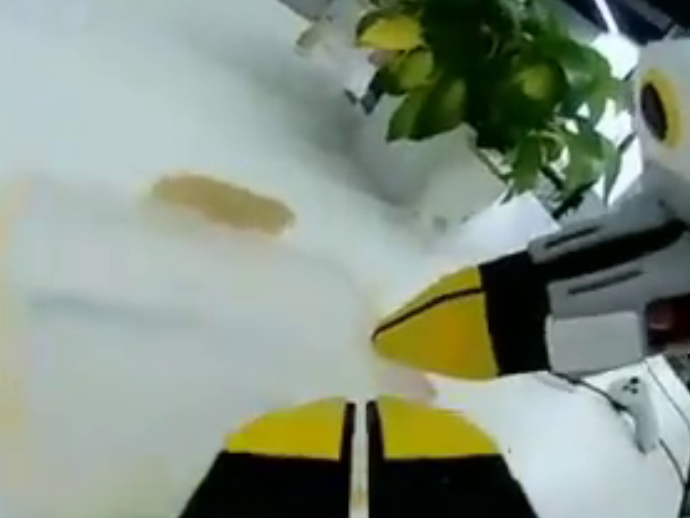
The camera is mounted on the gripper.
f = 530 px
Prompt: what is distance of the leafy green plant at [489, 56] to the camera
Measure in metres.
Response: 0.481 m

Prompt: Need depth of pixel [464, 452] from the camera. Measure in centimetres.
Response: 9.5 cm

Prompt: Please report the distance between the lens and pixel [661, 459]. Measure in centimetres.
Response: 65.9 cm

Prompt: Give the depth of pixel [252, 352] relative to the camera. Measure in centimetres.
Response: 27.6 cm

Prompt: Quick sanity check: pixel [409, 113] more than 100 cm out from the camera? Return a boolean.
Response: False

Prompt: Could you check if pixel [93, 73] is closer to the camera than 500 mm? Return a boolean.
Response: True

